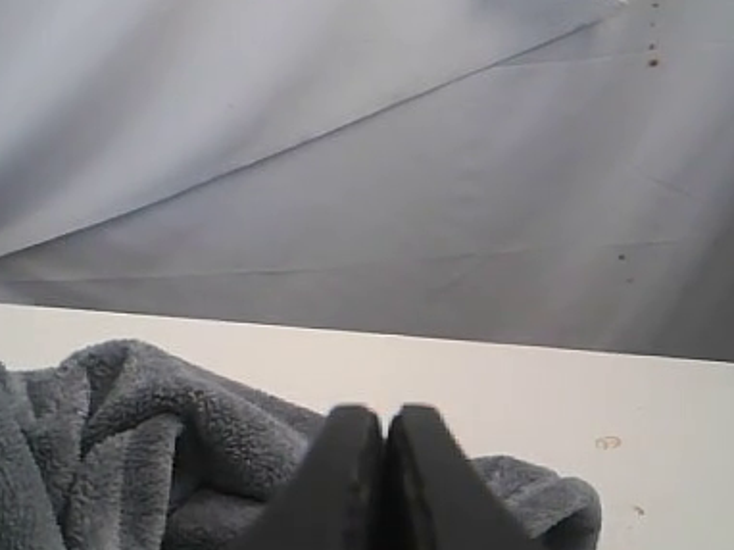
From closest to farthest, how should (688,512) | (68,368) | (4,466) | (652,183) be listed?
1. (4,466)
2. (68,368)
3. (688,512)
4. (652,183)

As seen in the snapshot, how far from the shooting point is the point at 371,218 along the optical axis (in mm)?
1280

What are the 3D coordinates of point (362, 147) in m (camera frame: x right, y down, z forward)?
(-0.006, -0.169, 1.247)

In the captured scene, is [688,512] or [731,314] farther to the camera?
[731,314]

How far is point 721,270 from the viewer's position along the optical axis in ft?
4.10

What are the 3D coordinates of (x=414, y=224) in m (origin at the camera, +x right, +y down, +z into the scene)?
(0.064, -0.069, 1.277)

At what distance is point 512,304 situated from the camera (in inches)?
51.22

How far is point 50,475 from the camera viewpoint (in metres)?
0.38

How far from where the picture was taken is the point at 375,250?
1.30 metres

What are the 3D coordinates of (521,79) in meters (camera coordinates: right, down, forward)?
(0.196, -0.247, 1.195)

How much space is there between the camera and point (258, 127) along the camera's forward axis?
4.100 feet

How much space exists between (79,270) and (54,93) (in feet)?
0.84

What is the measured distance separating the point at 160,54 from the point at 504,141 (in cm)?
46.0

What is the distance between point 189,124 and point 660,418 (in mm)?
820

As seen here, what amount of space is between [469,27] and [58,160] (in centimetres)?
58.1

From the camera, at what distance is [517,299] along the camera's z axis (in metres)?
1.30

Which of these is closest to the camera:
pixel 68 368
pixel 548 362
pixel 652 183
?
pixel 68 368

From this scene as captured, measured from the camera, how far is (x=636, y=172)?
4.005ft

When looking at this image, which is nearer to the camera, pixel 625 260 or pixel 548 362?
pixel 548 362

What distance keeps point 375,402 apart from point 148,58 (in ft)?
2.47

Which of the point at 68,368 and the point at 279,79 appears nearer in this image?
the point at 68,368

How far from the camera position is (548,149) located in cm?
122.2

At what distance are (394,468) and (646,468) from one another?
0.50 m
